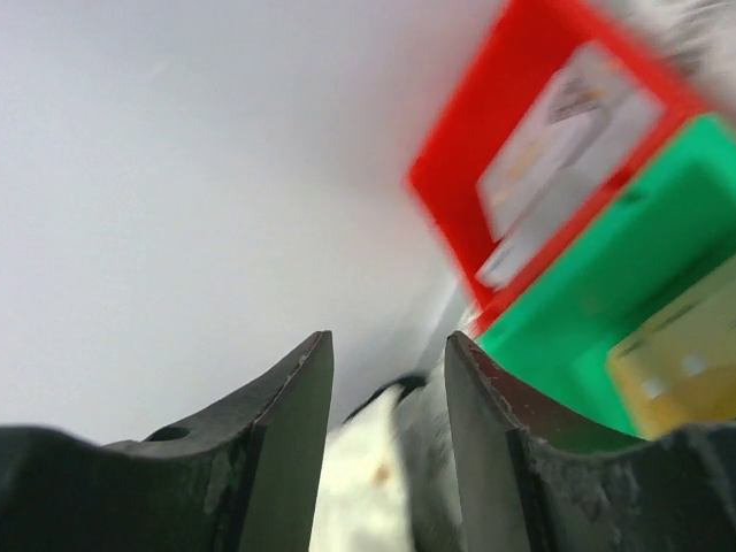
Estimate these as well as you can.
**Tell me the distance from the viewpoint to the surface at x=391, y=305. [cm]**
40.3 centimetres

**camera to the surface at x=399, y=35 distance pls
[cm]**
26.5 centimetres

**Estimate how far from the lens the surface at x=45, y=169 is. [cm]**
24.3 centimetres

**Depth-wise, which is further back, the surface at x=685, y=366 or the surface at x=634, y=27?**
the surface at x=634, y=27

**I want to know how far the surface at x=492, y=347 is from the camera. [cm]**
23.6 centimetres

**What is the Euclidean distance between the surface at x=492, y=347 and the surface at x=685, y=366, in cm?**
8.5 centimetres

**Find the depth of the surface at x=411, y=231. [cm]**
35.9 centimetres

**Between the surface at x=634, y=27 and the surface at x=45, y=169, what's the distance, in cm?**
30.4 centimetres

